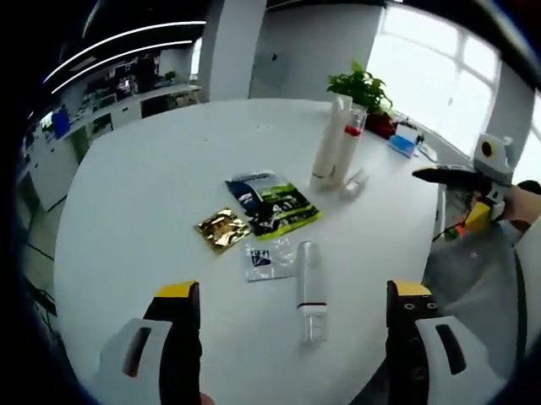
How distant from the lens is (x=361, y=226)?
0.971 ft

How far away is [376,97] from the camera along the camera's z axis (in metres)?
0.780

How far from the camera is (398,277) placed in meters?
0.226

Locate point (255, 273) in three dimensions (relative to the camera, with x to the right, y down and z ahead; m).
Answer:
(-0.038, 0.080, 0.202)

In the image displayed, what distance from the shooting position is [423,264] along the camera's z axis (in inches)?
9.74

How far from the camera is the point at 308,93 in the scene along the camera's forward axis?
2327 millimetres

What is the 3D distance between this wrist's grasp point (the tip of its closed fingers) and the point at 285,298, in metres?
0.083

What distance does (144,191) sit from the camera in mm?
265

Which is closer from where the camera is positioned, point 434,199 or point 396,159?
point 434,199

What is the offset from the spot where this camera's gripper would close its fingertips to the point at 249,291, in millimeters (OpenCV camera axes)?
(-41, 46, 62)

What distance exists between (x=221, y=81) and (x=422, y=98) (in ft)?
8.890

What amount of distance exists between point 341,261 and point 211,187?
25.2cm

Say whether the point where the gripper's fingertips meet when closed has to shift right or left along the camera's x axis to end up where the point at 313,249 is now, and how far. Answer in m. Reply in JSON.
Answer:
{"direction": "right", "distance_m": 0.034}

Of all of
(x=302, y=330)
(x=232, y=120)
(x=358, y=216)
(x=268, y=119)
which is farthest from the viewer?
(x=268, y=119)

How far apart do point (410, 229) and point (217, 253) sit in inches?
14.39

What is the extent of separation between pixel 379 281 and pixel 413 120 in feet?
7.421

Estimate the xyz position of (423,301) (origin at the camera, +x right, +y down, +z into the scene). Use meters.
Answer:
(0.076, 0.053, 0.068)

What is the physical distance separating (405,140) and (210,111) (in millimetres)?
935

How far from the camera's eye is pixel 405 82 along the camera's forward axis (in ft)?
4.529

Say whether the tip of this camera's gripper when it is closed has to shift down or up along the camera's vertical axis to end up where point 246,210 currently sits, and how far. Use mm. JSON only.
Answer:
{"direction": "up", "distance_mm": 46}

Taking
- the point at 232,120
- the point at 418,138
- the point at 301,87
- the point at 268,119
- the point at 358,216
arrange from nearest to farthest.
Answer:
the point at 358,216
the point at 232,120
the point at 268,119
the point at 418,138
the point at 301,87

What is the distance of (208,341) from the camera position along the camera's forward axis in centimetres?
13.2

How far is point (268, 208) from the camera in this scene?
28.4cm

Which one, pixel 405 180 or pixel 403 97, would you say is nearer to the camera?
pixel 405 180

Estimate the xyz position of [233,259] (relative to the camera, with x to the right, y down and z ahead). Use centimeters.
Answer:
(-6.8, 6.6, 21.3)

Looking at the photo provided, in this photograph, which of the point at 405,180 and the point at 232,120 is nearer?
the point at 405,180

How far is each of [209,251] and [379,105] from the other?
1.093 meters
